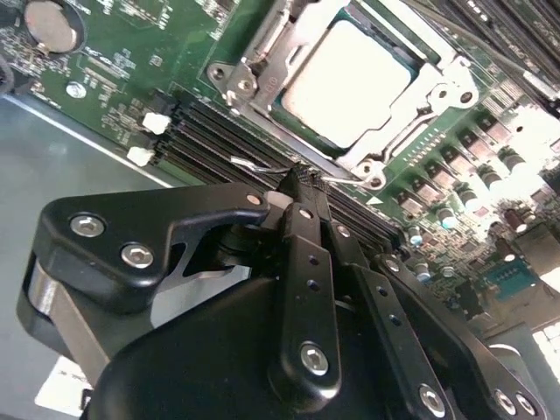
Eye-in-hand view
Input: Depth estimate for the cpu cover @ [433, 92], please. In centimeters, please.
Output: 14.4 cm.
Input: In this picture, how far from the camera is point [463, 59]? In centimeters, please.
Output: Somewhere near 13.9 cm.
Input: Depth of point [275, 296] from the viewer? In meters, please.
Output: 0.082 m or so.
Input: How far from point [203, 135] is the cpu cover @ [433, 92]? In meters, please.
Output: Roughly 0.105 m.
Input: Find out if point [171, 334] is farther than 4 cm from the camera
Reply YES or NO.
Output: YES
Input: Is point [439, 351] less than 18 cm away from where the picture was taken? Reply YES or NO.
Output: YES
